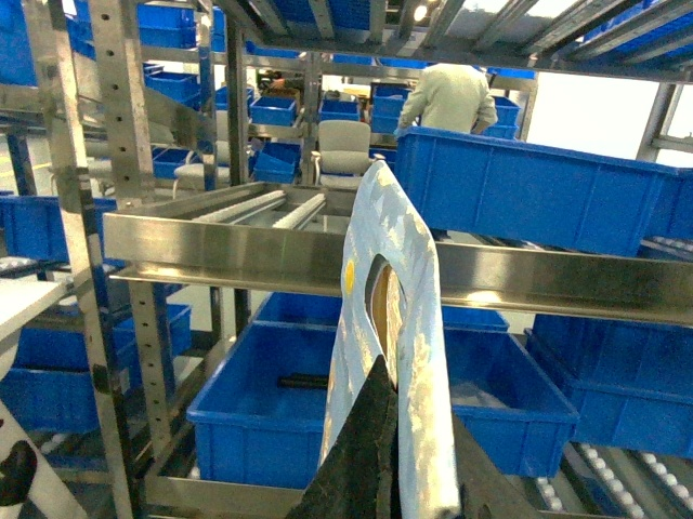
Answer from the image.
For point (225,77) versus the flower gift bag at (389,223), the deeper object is point (225,77).
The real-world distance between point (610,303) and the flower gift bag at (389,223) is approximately 692 mm.
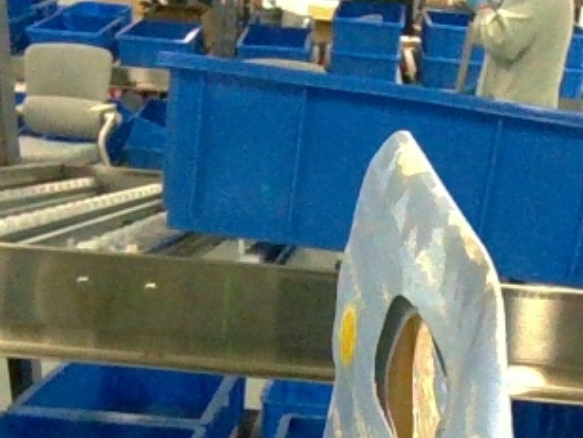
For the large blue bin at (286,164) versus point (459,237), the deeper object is the large blue bin at (286,164).
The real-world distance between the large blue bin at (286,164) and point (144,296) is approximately 199 mm.
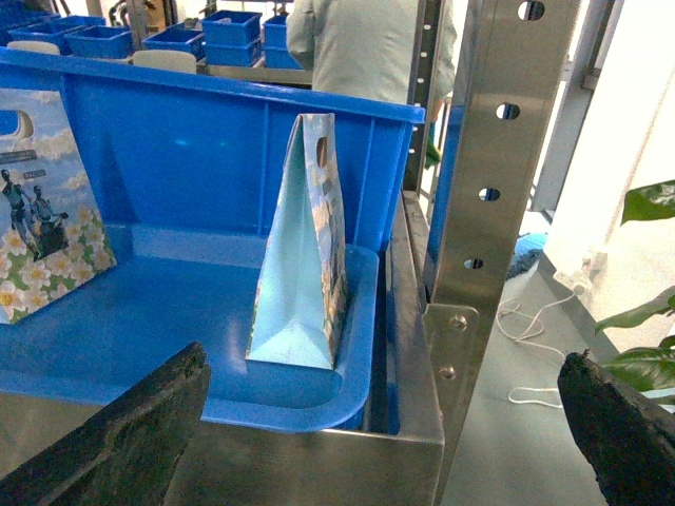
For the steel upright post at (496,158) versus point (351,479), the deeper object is the steel upright post at (496,158).
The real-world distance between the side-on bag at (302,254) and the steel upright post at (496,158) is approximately 132 mm.
